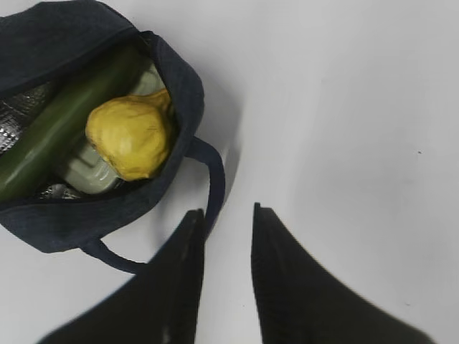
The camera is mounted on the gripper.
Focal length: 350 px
If a push sent the pear located at 133,136 sliding toward the strap handle located at 214,180, which direction would it head from the camera's viewpoint, right or left?
A: right B: left
A
Horizontally speaking, is the pear located at 133,136 between the cucumber located at 64,121 and the right edge of the image?
A: no B: yes
B
From the camera's view, which way, left or right, would the gripper need to slide to meet the cucumber located at 64,121?
A: right B: left
B
If y coordinates were measured upward from the bottom edge of the photo, which of the strap handle located at 214,180 or the cucumber located at 64,121 would have the larger y?
A: the cucumber B: the strap handle
A
